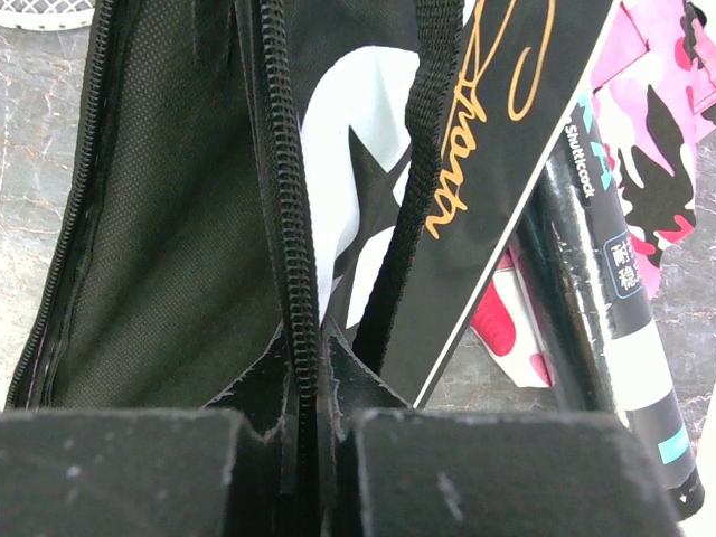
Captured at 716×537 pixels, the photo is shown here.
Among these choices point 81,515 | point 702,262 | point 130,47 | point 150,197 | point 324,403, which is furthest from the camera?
point 702,262

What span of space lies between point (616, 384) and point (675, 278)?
0.625 ft

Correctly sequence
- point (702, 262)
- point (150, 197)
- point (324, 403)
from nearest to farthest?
point (324, 403) → point (150, 197) → point (702, 262)

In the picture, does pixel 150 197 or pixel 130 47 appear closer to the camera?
pixel 130 47

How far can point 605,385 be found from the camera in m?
0.289

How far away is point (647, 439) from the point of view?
290 millimetres

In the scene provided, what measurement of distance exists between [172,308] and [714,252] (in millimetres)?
467

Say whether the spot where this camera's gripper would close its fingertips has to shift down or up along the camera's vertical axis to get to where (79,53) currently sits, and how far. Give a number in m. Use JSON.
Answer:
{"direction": "up", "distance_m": 0.146}

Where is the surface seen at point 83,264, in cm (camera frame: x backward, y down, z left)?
(-13.8, -0.1, 8.3)

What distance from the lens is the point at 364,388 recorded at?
0.088 meters

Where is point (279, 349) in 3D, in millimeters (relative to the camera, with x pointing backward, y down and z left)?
(-109, 18, 18)

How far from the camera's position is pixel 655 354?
0.293 metres

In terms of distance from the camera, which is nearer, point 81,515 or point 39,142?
point 81,515

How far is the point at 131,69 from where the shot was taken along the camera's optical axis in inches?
4.83

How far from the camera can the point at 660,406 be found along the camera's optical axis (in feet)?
0.955

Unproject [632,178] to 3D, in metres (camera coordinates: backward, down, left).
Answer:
(-0.371, -0.066, -0.200)

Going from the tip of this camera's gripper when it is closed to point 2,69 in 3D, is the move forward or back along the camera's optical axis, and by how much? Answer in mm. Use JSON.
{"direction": "forward", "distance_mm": 109}

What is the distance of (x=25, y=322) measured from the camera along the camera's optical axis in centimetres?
25.4

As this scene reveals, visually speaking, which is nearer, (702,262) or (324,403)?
(324,403)

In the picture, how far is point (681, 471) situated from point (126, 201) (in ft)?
1.086

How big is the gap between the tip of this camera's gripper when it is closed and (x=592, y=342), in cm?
20.4

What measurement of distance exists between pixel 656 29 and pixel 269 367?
0.398 meters

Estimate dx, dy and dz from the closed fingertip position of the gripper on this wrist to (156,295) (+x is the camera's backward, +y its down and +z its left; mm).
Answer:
(-6, -8, 52)

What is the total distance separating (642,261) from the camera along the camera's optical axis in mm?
376

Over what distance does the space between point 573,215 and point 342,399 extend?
0.235 m

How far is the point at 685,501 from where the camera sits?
296 mm
